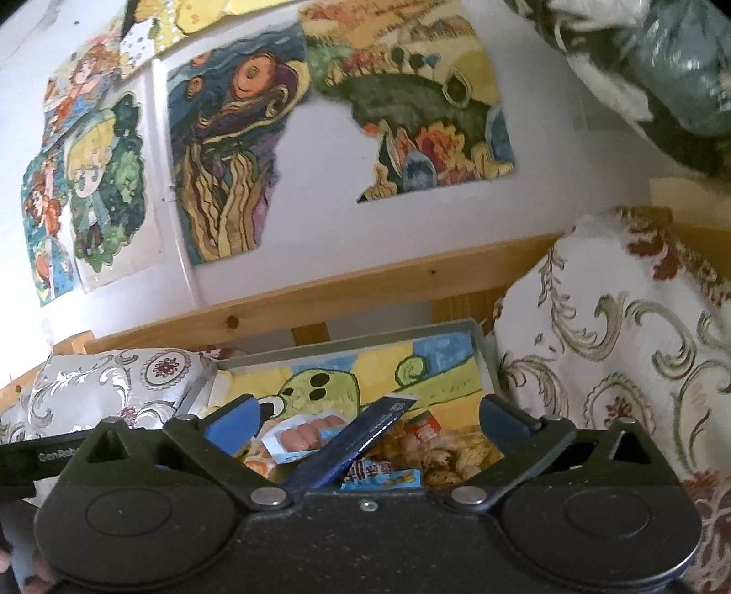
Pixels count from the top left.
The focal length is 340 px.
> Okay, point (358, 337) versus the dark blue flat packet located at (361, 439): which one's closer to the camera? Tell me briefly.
Pretty sure it's the dark blue flat packet located at (361, 439).
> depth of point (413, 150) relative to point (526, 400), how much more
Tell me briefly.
It's 7.2 inches deeper.
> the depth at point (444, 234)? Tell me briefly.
Estimated at 18.5 inches.
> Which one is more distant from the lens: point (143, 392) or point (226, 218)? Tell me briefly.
I'd go with point (226, 218).
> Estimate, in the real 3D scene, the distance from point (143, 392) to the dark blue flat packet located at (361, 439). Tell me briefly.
They're about 11.5 inches apart.
